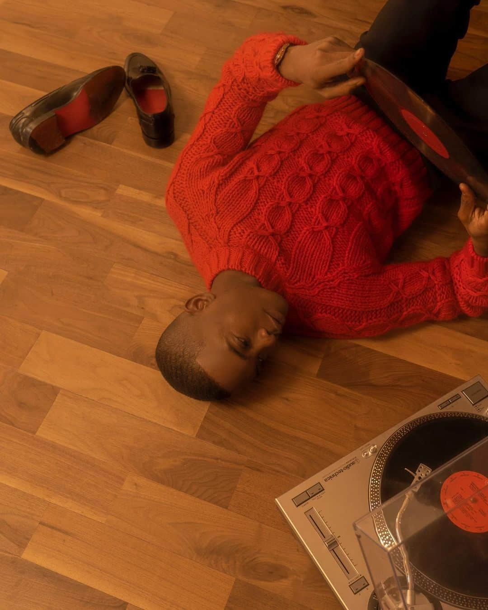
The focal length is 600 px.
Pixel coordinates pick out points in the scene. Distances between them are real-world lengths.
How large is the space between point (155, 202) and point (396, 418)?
2.21ft

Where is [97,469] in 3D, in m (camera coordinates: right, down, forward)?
(-0.27, 0.30, 1.10)

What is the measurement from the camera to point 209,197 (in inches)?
41.3

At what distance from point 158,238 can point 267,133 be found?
321 mm

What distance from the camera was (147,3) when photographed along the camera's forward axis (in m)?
1.51

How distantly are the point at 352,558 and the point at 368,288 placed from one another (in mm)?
437

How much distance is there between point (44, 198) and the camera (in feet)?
4.34

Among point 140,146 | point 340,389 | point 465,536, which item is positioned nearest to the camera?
point 465,536

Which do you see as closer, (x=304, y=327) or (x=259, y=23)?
(x=304, y=327)

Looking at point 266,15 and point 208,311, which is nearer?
point 208,311

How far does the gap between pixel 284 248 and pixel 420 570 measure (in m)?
0.54

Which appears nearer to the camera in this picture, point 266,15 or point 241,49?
point 241,49

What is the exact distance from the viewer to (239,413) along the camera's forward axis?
1134mm

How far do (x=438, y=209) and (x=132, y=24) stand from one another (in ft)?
2.88

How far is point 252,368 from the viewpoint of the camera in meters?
0.99

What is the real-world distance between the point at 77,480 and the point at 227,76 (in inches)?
30.9

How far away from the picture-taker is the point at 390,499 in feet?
2.60

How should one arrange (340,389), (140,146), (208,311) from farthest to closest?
(140,146), (340,389), (208,311)

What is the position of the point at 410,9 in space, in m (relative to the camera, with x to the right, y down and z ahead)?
(0.31, -0.54, 1.10)

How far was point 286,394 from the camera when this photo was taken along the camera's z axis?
1.15 meters

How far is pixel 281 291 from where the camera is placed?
105 centimetres

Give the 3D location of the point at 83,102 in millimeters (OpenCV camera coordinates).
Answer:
(-356, -449, 1328)

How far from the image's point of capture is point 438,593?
0.79 meters
